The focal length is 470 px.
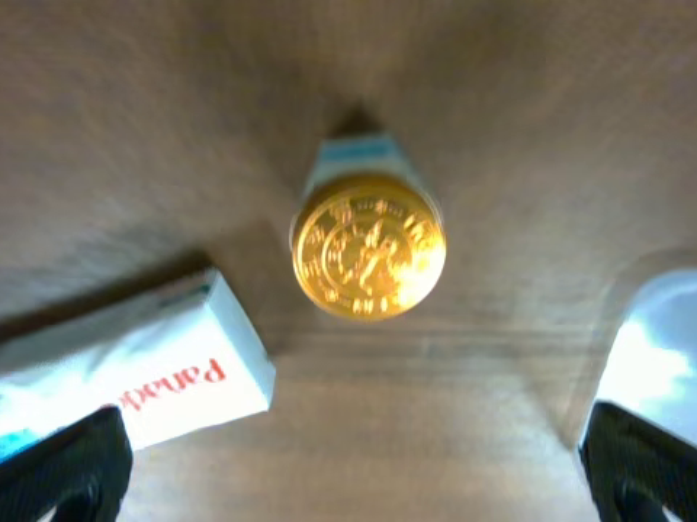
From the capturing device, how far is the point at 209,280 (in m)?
0.17

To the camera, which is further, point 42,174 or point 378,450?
point 378,450

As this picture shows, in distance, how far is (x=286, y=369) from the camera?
0.20m

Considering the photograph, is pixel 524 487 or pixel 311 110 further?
pixel 524 487

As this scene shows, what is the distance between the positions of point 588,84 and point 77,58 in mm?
165

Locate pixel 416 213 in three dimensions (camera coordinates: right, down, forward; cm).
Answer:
(1.6, -1.1, 11.4)

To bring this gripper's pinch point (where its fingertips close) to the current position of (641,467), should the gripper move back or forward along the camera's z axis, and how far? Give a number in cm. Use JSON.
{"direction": "back", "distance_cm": 2.0}

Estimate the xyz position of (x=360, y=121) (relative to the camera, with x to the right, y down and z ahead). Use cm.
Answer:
(0.4, -4.6, 15.7)

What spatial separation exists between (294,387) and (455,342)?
72mm

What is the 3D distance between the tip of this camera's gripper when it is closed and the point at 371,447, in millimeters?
138

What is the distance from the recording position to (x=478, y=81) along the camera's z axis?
0.500ft

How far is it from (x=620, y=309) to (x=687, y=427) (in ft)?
0.27

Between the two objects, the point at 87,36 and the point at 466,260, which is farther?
the point at 466,260

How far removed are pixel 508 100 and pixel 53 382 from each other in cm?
18.4

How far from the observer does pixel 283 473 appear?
22.9cm

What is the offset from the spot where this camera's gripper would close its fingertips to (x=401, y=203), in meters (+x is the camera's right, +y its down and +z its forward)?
(0.011, -0.048, 0.018)

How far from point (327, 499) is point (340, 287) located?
163 millimetres

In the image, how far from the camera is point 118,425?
3.65 inches

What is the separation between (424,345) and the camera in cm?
19.7

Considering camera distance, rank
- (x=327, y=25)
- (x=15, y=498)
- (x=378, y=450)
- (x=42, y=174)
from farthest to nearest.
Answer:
(x=378, y=450)
(x=42, y=174)
(x=327, y=25)
(x=15, y=498)

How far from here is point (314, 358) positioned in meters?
0.20

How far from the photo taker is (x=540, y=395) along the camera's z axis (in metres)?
0.21

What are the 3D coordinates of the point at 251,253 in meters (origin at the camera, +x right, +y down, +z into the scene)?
(-0.036, -0.003, 0.179)

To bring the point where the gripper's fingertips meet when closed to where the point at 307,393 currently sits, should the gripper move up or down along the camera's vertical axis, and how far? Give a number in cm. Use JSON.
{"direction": "down", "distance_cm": 2.4}

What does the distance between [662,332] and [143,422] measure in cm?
21.0

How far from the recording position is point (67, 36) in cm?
14.7

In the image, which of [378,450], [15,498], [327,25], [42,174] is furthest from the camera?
[378,450]
